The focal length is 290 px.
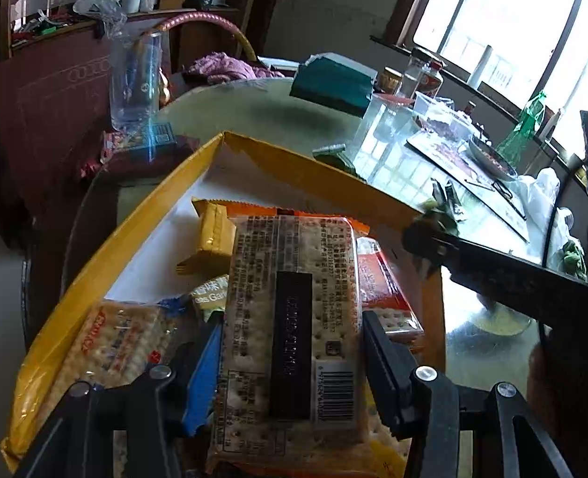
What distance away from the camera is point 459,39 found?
113.9 centimetres

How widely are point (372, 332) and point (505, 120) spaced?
169.0 cm

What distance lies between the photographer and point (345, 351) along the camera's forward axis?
0.098 meters

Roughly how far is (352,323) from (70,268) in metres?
0.208

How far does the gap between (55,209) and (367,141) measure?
0.454 meters

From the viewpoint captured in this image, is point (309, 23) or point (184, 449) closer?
point (184, 449)

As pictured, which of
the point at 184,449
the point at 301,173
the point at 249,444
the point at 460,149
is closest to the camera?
the point at 249,444

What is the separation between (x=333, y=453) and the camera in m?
0.076

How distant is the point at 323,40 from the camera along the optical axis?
4.684 ft

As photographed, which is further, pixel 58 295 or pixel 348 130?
pixel 348 130

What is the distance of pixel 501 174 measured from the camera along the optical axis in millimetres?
553

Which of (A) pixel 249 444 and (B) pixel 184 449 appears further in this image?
(B) pixel 184 449

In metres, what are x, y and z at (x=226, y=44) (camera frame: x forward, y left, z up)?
(1.240, 0.350, 1.027)

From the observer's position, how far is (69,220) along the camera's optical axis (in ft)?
0.739

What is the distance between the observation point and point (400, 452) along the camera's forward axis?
0.106 metres

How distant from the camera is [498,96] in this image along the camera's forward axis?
3.816ft

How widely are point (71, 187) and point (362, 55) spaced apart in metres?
1.652

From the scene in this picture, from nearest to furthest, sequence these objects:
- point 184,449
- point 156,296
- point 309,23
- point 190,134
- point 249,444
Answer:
point 249,444 < point 184,449 < point 156,296 < point 190,134 < point 309,23

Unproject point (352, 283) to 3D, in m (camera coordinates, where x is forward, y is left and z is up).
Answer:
(0.113, -0.024, -0.018)

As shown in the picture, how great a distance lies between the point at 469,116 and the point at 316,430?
2.810 ft

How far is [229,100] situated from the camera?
412 millimetres

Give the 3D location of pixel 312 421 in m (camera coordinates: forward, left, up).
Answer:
(0.084, -0.006, -0.062)

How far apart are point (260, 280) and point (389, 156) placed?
38.8 cm
